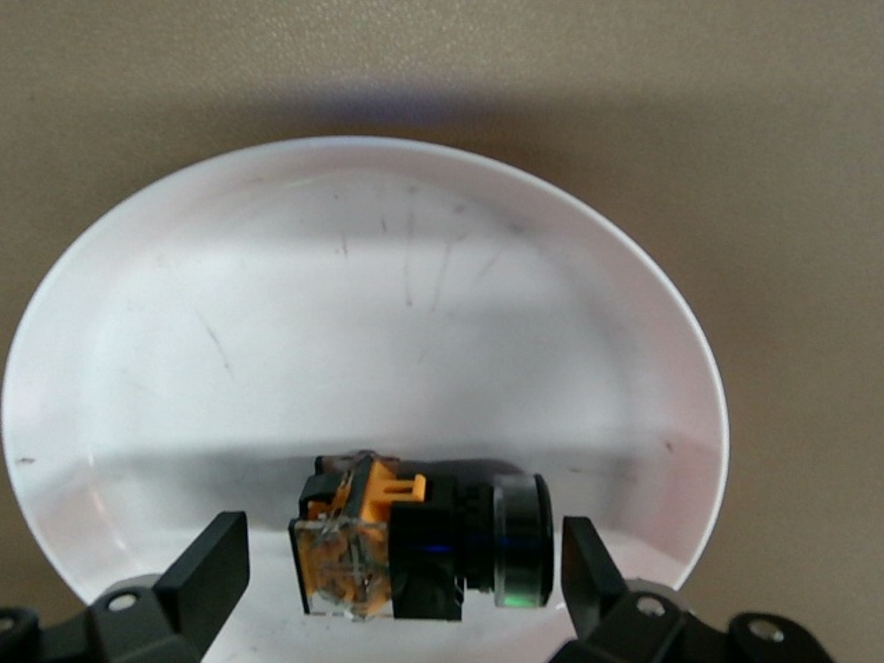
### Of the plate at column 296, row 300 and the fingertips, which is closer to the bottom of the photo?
the fingertips

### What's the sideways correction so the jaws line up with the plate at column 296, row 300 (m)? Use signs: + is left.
+0.027

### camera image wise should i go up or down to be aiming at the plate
up

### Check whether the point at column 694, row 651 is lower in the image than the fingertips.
yes

